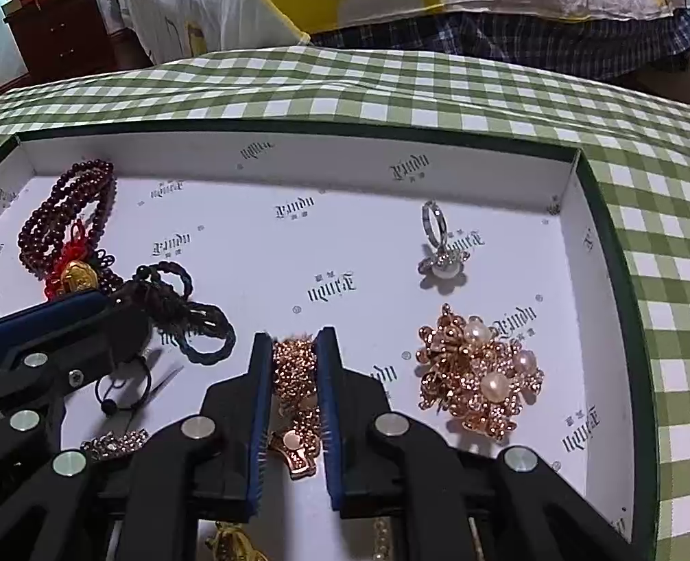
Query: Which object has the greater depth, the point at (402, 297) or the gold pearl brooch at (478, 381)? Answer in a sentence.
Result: Of the point at (402, 297) and the gold pearl brooch at (478, 381), the more remote from the camera is the point at (402, 297).
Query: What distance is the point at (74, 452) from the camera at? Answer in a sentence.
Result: The point at (74, 452) lies at roughly 6.4 cm from the camera.
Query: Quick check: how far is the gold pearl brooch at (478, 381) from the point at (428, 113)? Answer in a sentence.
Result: Measured in 3D, the distance from the gold pearl brooch at (478, 381) to the point at (428, 113) is 16.1 cm.
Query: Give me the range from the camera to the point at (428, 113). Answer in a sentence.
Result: Measured from the camera, the point at (428, 113) is 22.3 cm away.
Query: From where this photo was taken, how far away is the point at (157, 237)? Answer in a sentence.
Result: From the lens, the point at (157, 237) is about 18.3 cm away.
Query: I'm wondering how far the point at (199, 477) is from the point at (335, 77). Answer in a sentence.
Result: The segment joining the point at (335, 77) and the point at (199, 477) has a length of 31.2 cm.
